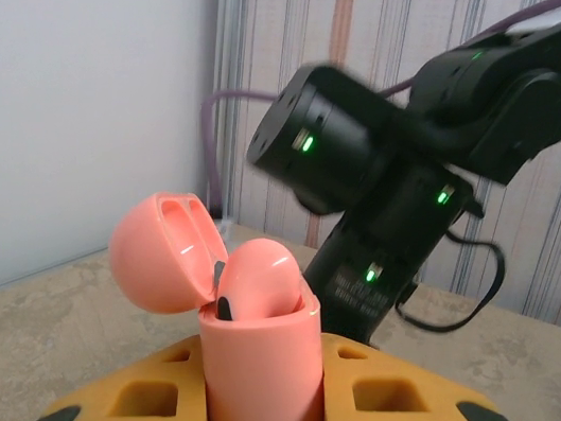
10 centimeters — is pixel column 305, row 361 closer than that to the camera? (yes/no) Yes.
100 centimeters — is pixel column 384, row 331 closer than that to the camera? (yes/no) Yes.
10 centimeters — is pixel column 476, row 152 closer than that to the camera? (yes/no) No.
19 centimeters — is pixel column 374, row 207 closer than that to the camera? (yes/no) No.
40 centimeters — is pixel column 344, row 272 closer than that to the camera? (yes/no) Yes.
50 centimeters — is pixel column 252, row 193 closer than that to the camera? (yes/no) No.
